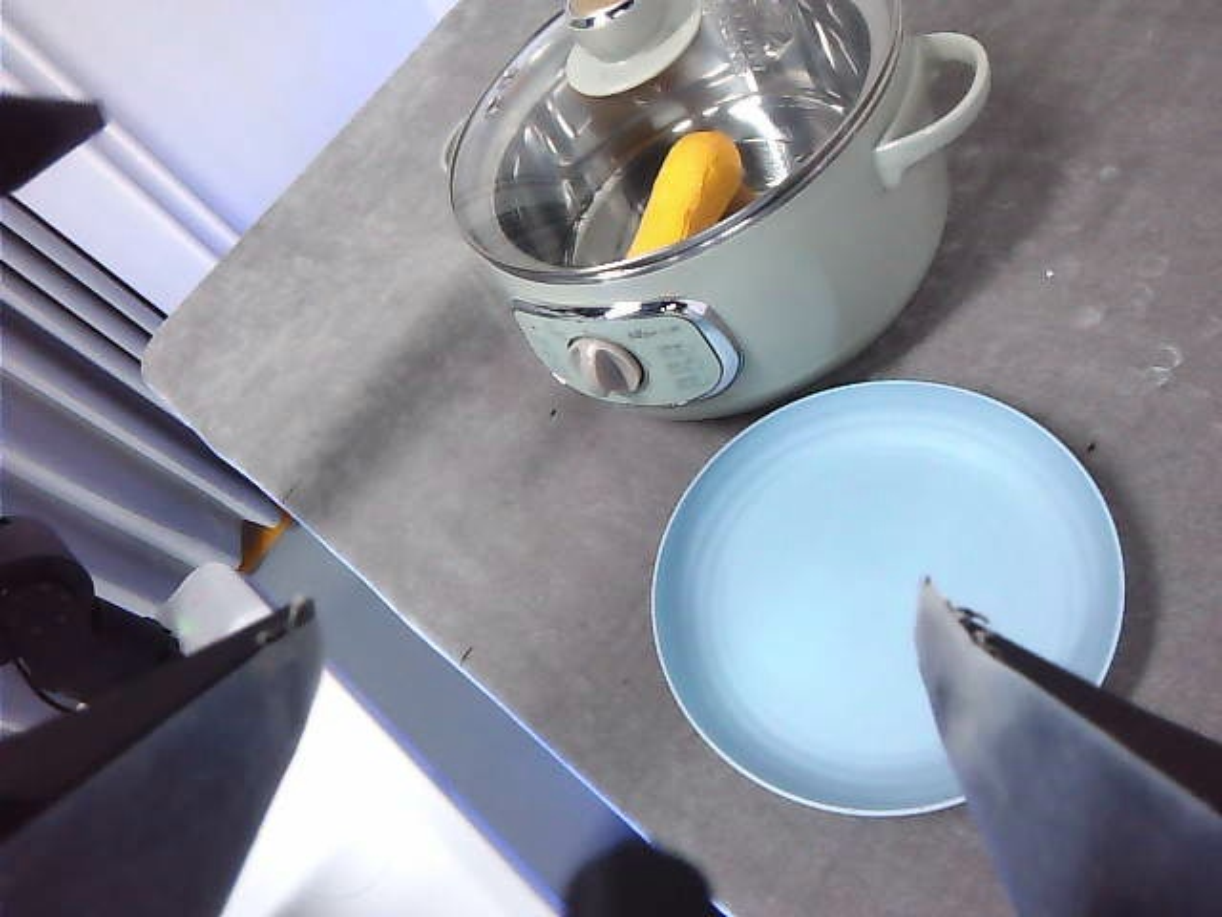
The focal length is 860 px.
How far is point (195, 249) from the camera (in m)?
1.420
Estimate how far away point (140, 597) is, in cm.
157.0
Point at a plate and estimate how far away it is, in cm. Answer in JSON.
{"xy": [871, 488], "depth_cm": 41.6}
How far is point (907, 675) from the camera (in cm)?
36.6
